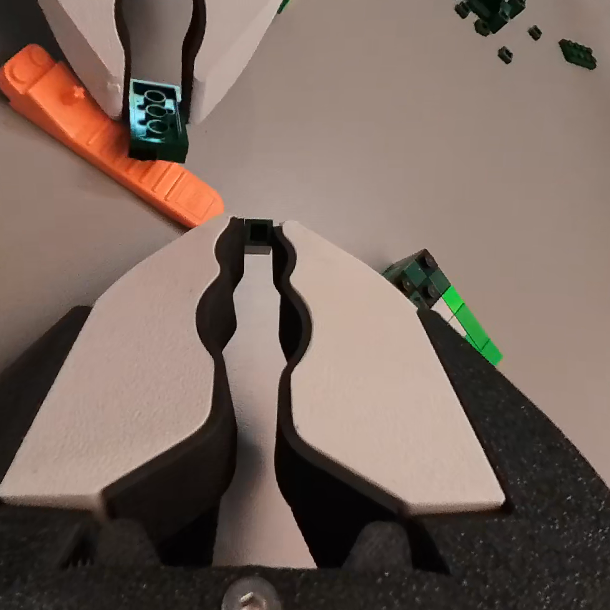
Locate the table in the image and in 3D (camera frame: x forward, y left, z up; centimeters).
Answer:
(370, 118), at (21.7, -2.7, 8.4)

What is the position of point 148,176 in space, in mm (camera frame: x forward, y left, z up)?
(143, 48, 39)

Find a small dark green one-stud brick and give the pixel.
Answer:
(254, 236)

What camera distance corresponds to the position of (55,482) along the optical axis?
6.4cm

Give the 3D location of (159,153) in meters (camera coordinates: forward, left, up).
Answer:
(0.134, 0.042, 0.043)

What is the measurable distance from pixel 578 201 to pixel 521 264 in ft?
0.262

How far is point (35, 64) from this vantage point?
0.419ft

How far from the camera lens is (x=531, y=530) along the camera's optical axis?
0.066 meters

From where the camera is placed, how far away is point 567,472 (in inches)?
2.87

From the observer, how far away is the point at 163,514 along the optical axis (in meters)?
0.070

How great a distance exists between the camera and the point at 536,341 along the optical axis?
0.235 metres

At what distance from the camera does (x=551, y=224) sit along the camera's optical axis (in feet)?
0.885

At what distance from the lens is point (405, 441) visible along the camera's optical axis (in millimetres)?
74
